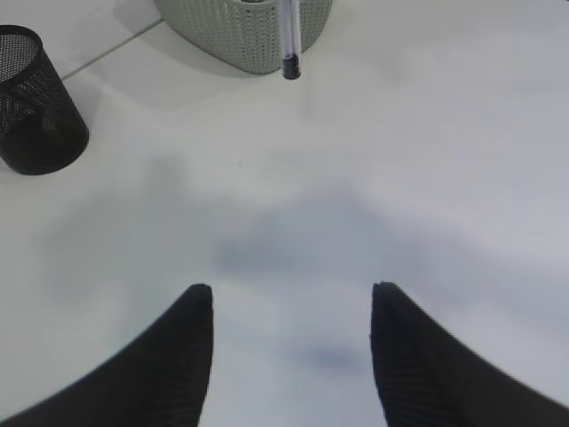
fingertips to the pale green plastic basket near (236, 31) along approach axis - 368 mm
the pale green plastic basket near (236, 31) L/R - left
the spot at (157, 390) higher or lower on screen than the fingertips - lower
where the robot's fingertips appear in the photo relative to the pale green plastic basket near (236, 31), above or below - below
